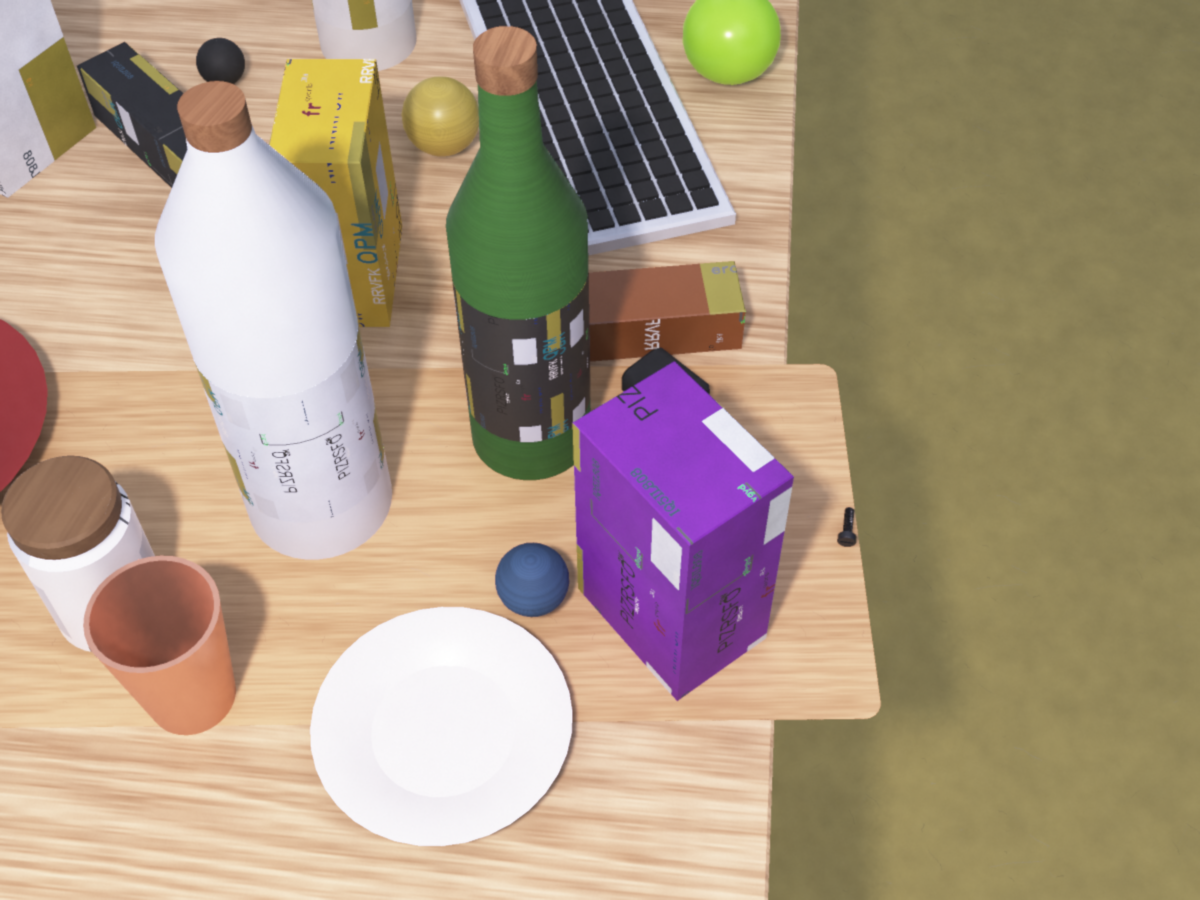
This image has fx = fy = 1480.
> how far behind the bolt at pixel <847, 532>, depth-wise, is the ball at pixel <220, 61>? Round it. Reply in plain English.
The ball at pixel <220, 61> sits 9 inches further back.
> depth of the point at <1161, 321>
Round it. Reply in plain English.
It's roughly 82 inches from the lens.
> Now find how far the point at <910, 375> is from the bolt at pixel <847, 532>. Round it. Reply in plain English.
Approximately 46 inches.
> depth of the plate at pixel <441, 726>
Round it. Reply in plain English.
About 32 inches from the camera.
> Is the camera more than 60 inches away from the point at <189, 595>? Answer yes or no.
No.
